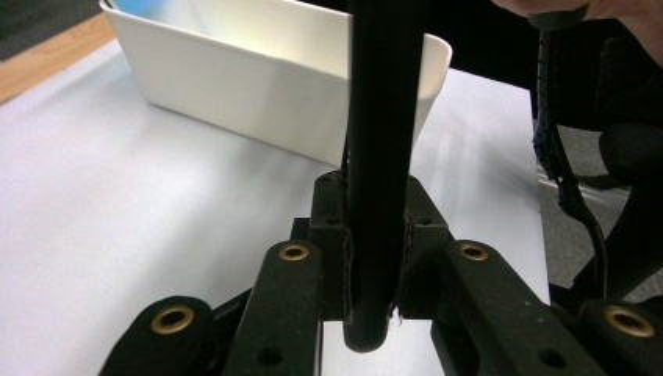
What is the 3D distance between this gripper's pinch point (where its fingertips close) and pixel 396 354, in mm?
138

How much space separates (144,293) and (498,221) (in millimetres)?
272

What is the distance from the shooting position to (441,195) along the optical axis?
0.30 metres

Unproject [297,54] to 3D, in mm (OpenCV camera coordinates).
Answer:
(-34, -133, 337)

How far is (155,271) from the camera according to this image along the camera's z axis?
22.8 cm

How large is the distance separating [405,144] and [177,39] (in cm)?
25.3

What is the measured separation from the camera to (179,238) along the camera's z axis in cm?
24.5

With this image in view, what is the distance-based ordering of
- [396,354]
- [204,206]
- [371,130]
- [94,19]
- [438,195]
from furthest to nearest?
[94,19]
[438,195]
[204,206]
[396,354]
[371,130]

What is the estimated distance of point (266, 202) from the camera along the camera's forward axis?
0.896 feet

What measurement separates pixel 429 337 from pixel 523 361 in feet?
0.62

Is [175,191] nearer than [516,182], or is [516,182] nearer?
[175,191]

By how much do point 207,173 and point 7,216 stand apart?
5.52 inches

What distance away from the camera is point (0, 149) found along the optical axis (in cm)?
28.3

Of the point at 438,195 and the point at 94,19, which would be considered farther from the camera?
the point at 94,19

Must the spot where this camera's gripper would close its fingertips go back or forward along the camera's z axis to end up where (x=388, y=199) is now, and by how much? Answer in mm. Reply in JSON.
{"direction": "back", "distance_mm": 40}

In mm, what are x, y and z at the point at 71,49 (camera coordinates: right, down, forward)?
(-327, -175, 423)

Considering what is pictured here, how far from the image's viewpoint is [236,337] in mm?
52

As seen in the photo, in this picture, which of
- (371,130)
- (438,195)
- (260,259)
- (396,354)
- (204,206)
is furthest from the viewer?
(438,195)

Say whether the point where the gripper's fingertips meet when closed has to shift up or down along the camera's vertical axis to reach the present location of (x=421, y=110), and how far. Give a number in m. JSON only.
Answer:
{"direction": "up", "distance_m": 0.061}

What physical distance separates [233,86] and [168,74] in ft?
0.22

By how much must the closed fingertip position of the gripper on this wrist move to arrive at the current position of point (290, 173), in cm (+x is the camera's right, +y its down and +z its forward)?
(-4.6, -2.1, 18.2)

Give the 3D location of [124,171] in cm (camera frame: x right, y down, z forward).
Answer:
(-17.2, -1.4, 28.0)

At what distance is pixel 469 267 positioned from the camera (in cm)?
6.8

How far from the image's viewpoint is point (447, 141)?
34.4cm

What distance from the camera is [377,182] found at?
0.235 feet

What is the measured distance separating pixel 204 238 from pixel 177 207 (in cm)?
3.7

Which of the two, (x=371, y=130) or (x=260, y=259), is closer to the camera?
(x=371, y=130)
